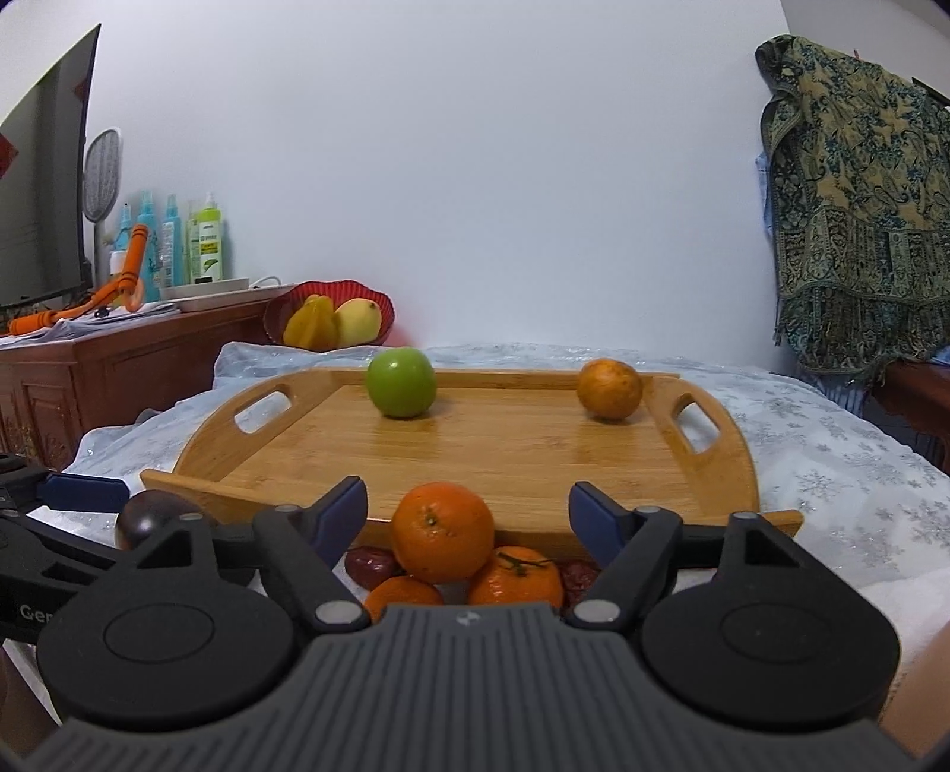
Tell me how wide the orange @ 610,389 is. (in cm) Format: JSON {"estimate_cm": 5.2}
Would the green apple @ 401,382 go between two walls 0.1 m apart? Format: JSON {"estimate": true}
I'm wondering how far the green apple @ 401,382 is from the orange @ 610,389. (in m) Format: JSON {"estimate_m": 0.162}
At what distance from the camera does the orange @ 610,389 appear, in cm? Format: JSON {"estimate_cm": 31.9}
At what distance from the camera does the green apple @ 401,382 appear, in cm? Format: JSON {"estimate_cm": 34.7}
